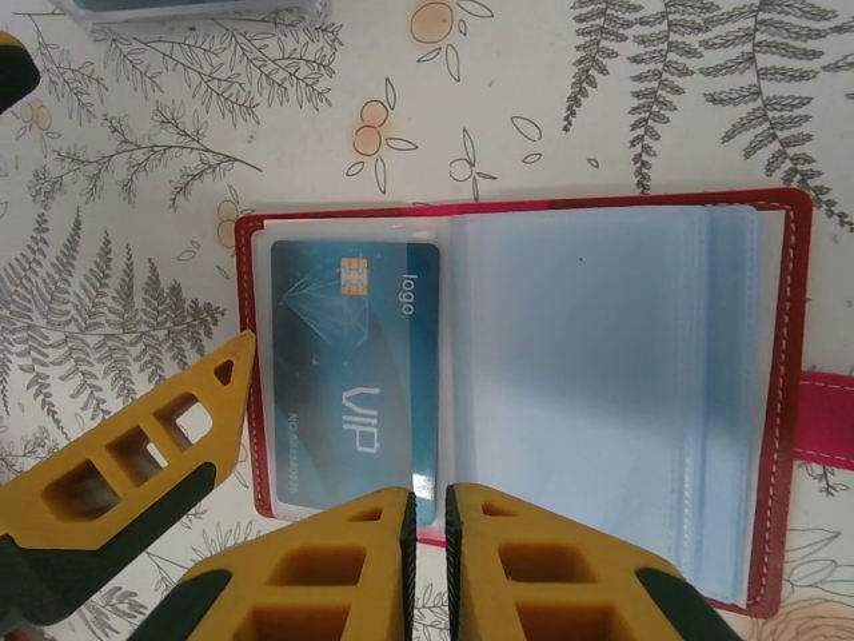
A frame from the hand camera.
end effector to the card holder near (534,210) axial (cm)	7.2
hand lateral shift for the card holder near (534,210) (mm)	28 right
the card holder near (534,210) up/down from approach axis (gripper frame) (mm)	35 up
